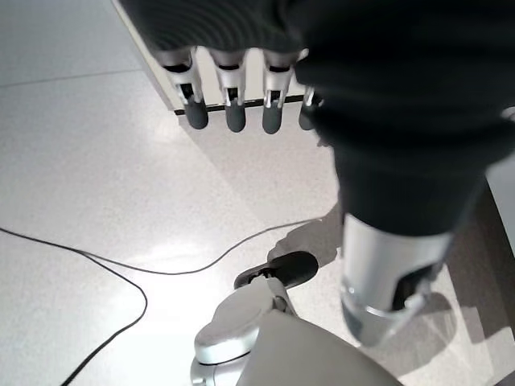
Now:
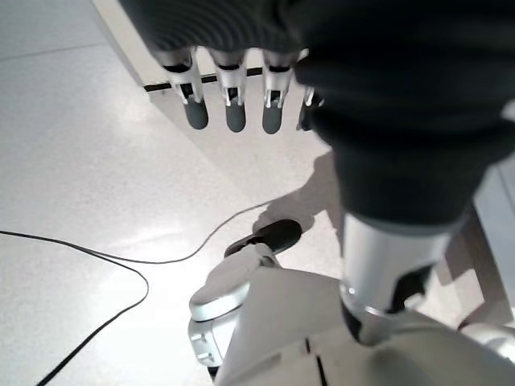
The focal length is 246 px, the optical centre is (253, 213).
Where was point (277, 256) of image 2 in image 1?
[289, 291]
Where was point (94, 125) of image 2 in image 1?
[125, 144]
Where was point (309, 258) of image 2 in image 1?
[324, 296]
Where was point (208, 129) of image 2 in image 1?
[231, 154]
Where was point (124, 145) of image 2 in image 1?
[150, 165]
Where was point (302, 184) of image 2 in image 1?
[322, 215]
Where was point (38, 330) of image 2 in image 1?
[47, 338]
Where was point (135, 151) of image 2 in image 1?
[160, 171]
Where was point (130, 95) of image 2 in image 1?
[161, 118]
